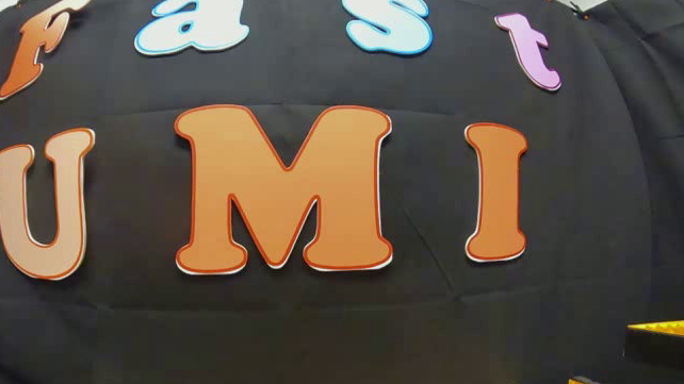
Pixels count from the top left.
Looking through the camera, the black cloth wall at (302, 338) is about 571 mm away.
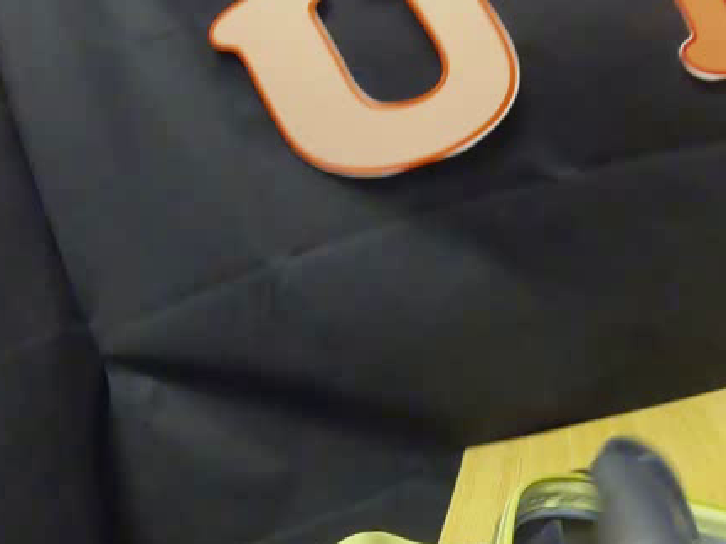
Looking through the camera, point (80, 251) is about 739 mm away.
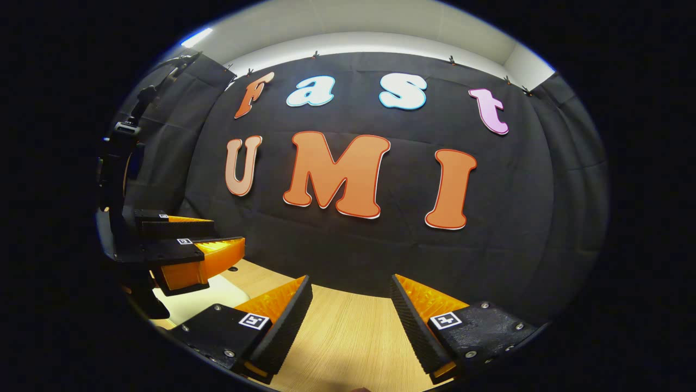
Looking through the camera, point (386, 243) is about 592 mm away.
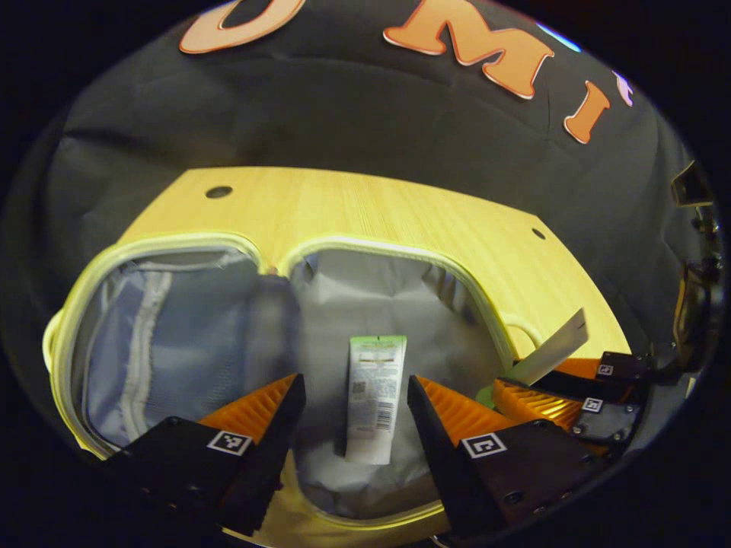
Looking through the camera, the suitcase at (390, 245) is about 293 mm away.
